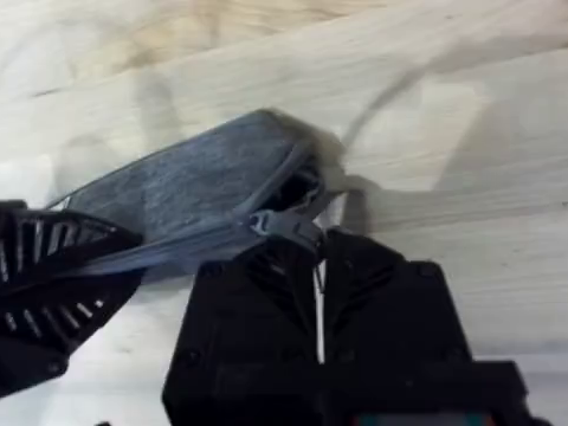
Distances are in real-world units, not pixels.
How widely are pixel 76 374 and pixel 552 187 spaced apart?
39.3 centimetres

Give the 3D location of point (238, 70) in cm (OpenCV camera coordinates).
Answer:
(-3.0, -9.5, 28.9)

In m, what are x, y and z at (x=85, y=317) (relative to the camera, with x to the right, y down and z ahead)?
(-0.099, 0.053, 0.226)

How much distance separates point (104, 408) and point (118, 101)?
0.842 feet

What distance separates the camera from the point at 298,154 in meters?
0.249

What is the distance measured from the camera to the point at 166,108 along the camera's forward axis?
0.312 meters

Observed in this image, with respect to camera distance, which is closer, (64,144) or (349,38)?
(349,38)

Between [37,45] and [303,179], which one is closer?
[303,179]

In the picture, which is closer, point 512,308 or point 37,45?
point 512,308

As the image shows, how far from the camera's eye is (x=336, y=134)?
0.905ft

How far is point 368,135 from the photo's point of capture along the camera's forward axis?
269 millimetres

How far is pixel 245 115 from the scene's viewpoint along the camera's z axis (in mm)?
278

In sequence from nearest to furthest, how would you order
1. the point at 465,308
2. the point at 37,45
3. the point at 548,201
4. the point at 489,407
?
the point at 489,407
the point at 548,201
the point at 465,308
the point at 37,45

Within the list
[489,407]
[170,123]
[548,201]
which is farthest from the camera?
[170,123]

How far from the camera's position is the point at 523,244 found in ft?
0.822

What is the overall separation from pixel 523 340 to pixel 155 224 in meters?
0.233

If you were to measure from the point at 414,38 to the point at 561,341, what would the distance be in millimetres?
204

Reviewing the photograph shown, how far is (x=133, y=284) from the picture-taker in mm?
241

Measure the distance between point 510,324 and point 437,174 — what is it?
0.105m

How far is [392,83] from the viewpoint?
0.259 metres

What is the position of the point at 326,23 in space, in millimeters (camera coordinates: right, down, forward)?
(26, -118, 266)

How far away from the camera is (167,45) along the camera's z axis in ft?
0.994

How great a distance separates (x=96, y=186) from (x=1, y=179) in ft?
0.458
